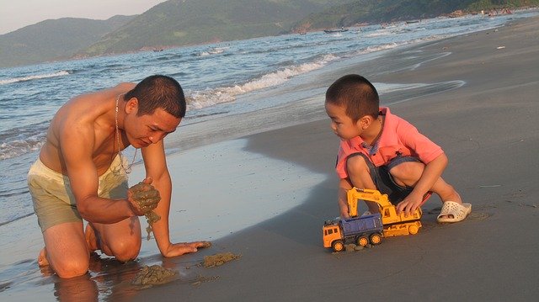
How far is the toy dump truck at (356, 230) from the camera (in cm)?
355.9
